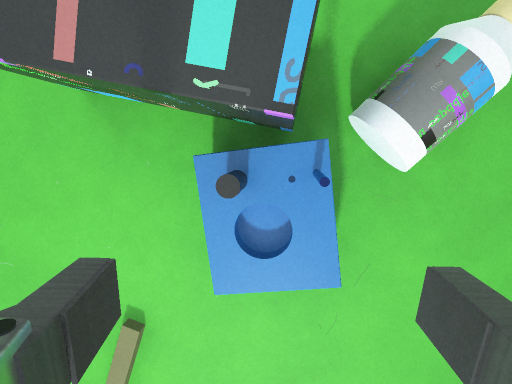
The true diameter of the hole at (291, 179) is 0.5 cm.
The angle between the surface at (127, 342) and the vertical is 90°.
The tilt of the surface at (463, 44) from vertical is 61°.
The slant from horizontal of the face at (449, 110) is 22°.
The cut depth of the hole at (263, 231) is 1.2 cm.
